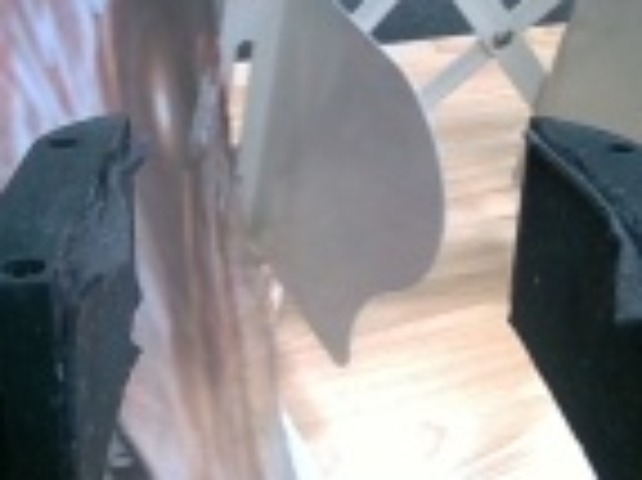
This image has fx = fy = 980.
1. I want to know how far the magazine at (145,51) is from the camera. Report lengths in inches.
about 9.0 in
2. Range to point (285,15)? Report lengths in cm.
about 32.6 cm
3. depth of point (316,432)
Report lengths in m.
about 0.375 m
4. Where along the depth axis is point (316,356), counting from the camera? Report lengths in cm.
about 39.8 cm
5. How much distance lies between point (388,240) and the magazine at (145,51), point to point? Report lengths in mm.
about 117 mm
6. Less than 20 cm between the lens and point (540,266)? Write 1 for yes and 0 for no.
1
